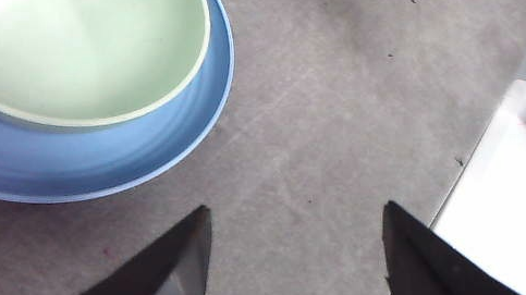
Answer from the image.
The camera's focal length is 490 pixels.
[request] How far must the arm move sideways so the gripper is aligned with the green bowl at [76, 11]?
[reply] left: 133 millimeters
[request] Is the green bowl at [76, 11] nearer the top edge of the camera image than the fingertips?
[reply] yes
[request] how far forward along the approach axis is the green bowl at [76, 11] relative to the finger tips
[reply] 190 millimeters
